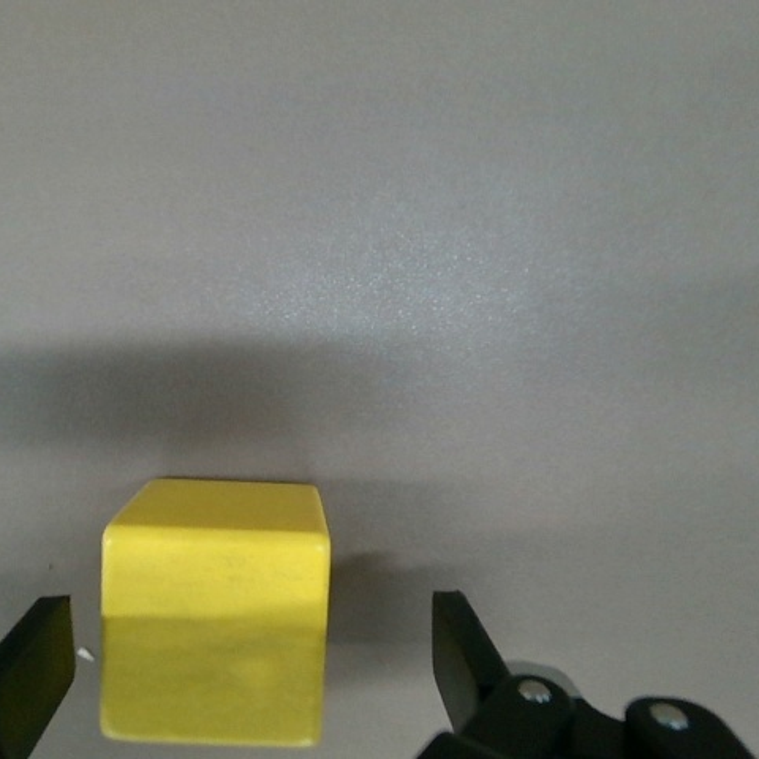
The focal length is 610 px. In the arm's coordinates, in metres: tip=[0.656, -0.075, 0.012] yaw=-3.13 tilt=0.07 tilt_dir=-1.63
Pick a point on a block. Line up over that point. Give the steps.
Block: pixel (217, 568)
Spot straight below the gripper: (252, 604)
Gap right in the picture ≈ -0.006 m
Gap up in the picture ≈ 0.019 m
Picture right, in the arm's axes = (cos(yaw), sin(yaw)) = (cos(-3.13), sin(-3.13)) = (-1.000, -0.012)
Picture up, in the arm's axes = (-sin(yaw), cos(yaw)) = (0.012, -1.000)
Move = gap right * picture right + gap up * picture up = -0.006 * (-1.000, -0.012) + 0.019 * (0.012, -1.000) = (0.006, -0.019) m
New position = tip + move = (0.656, -0.075) + (0.006, -0.019) = (0.662, -0.094) m
Distance to move = sqrt(0.006^2 + (-0.019)^2) = 0.01992 m
Lined up already (within 0.02 m)? 0.01992 < 0.02, so yes
